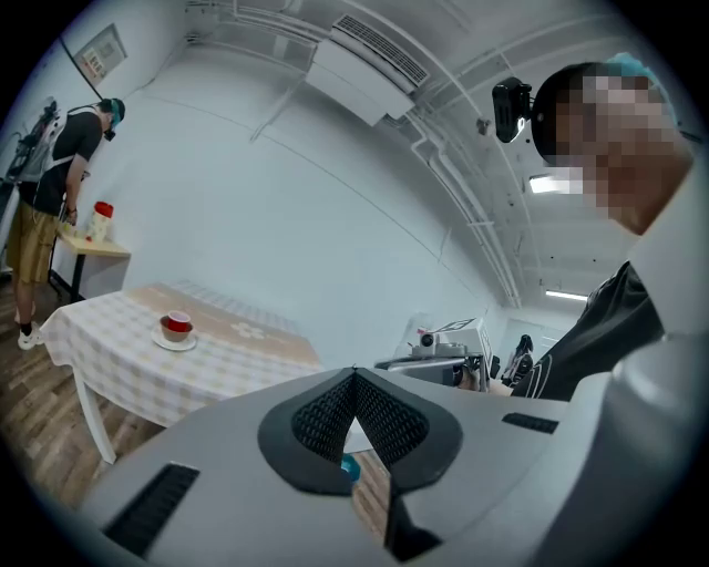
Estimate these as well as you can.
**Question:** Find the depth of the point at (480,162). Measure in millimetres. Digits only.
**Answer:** 1696

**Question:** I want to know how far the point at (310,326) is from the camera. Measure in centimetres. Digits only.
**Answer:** 151.3

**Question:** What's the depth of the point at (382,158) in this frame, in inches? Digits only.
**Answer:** 66.7

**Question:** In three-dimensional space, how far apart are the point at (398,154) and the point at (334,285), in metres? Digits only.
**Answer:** 1.846

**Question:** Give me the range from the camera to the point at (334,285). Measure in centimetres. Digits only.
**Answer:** 158.7

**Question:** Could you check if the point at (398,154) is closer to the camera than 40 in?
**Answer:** no

